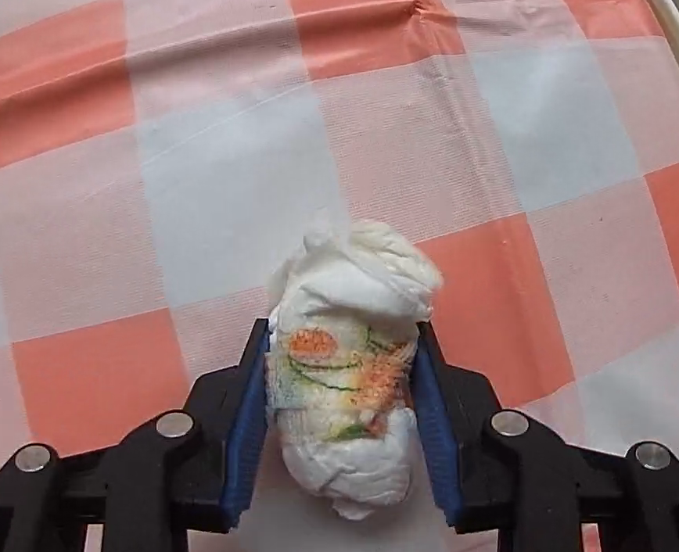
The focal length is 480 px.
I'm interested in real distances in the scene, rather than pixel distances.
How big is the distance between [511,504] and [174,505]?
0.053 metres

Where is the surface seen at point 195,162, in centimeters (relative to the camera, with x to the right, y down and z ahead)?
(-4.2, -3.3, 13.4)

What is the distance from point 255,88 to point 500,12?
3.76 inches

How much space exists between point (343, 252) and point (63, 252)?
0.085 meters

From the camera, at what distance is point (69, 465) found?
0.074 metres

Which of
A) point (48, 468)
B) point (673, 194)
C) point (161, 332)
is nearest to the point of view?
point (48, 468)

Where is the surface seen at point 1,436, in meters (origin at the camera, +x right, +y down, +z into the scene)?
(-0.104, 0.054, 0.118)

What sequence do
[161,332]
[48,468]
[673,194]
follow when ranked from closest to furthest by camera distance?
[48,468], [161,332], [673,194]

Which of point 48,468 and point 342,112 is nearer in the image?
point 48,468

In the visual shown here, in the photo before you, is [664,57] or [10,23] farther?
[664,57]

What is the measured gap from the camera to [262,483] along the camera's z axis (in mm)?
126

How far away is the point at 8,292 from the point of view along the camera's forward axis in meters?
0.123

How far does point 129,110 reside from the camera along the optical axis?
0.134 m

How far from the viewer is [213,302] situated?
130 mm

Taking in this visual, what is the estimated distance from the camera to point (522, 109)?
0.485 ft

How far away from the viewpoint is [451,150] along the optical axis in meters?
0.143

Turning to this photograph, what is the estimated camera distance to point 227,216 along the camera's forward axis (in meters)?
0.134

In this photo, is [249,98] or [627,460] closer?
[627,460]

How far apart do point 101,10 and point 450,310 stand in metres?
0.155

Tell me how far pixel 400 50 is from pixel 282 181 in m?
0.060

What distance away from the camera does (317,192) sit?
0.450 ft

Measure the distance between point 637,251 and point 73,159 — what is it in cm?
19.1

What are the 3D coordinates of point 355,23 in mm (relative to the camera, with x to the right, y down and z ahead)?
(5, -83, 144)
